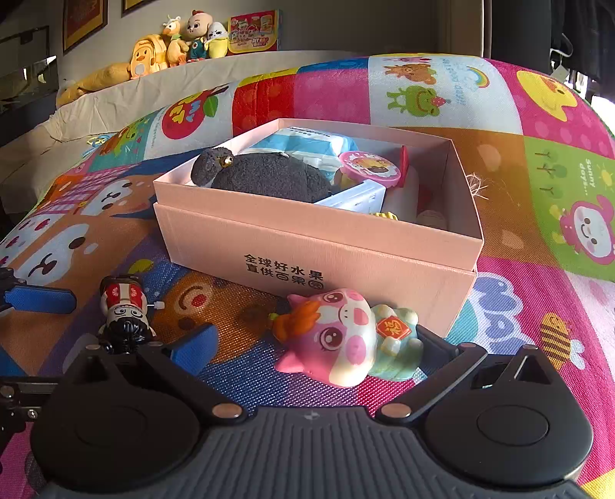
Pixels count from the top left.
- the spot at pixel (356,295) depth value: 12.9 centimetres.
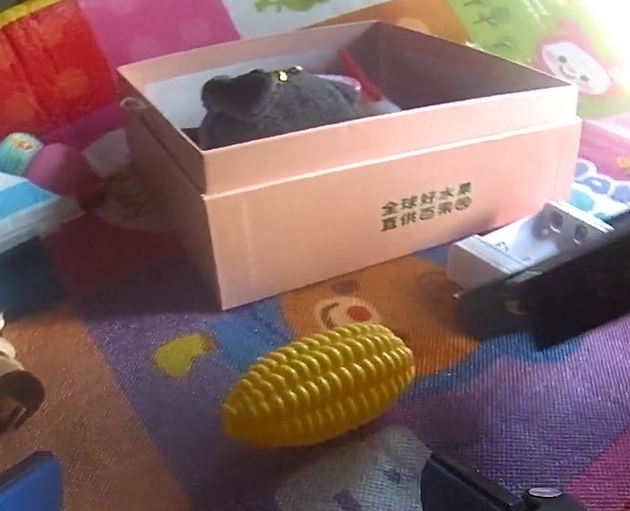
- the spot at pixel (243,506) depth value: 15.7 centimetres.
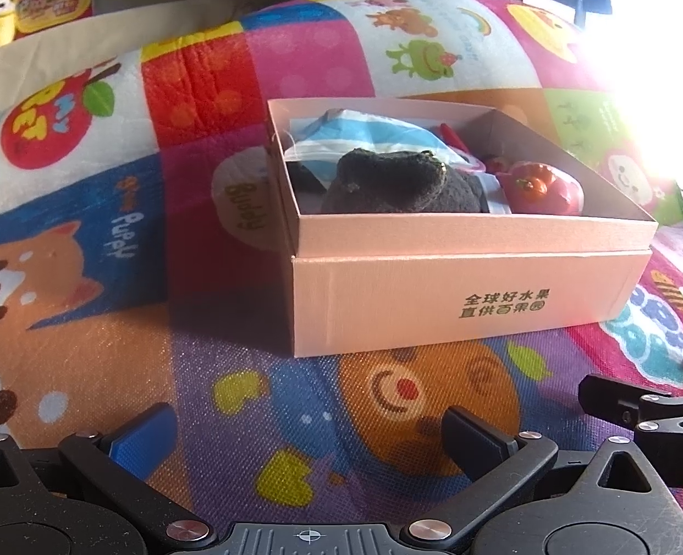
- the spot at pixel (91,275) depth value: 21.8 centimetres.
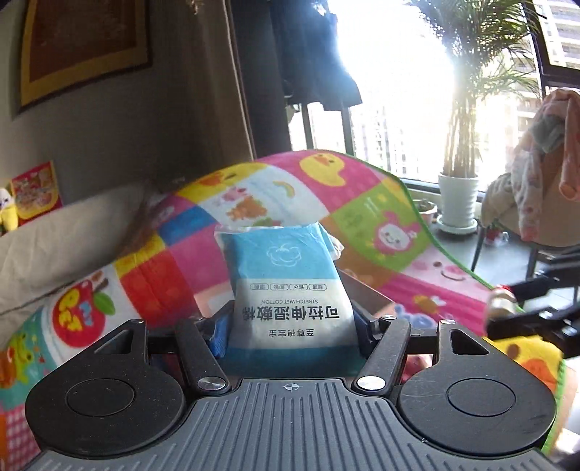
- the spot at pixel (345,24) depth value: 169.1 centimetres.
